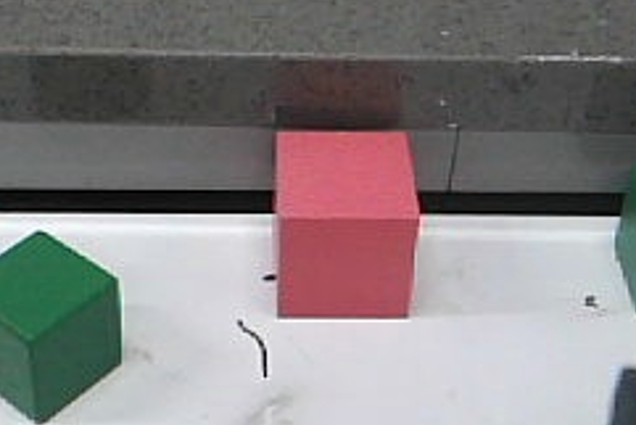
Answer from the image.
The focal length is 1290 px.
the pink cube @ column 347, row 207 - width = 5.8 centimetres
